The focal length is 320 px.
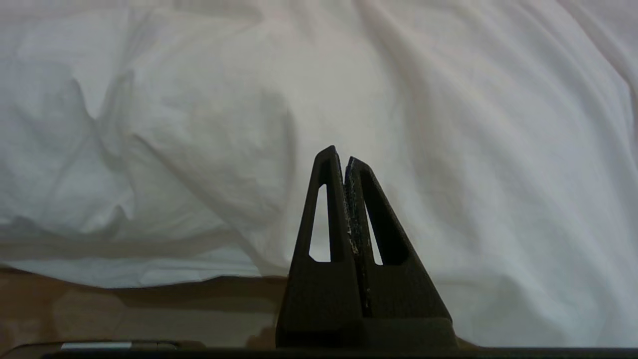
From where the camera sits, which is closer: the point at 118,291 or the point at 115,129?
the point at 115,129

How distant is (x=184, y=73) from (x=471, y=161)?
259 millimetres

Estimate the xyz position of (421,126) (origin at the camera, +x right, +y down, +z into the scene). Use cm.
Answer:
(8.9, -4.8, 28.8)

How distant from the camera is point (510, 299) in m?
0.24

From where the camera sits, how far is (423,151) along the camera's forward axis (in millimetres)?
282

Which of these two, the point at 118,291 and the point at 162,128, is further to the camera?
the point at 118,291

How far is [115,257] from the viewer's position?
450mm

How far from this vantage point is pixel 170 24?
328 millimetres

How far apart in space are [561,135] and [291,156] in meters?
0.23

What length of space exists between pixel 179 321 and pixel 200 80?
2.059 feet

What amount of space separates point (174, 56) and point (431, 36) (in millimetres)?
254

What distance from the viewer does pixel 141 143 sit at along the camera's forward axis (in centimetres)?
29.3

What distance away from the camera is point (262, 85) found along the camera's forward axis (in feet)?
0.92

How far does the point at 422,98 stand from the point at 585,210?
0.515 feet

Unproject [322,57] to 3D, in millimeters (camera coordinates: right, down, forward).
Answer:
(1, -118, 308)

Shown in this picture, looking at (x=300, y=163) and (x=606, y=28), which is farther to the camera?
(x=606, y=28)

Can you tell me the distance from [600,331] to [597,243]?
0.06 metres

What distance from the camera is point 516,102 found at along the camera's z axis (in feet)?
0.93

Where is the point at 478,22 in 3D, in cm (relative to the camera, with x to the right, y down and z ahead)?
(17.1, -17.3, 35.0)

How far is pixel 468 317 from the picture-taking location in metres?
0.27

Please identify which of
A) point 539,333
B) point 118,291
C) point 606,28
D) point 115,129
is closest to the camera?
point 539,333

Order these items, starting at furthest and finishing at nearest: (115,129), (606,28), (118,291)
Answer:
(118,291) → (606,28) → (115,129)

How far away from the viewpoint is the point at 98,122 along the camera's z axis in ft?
0.98
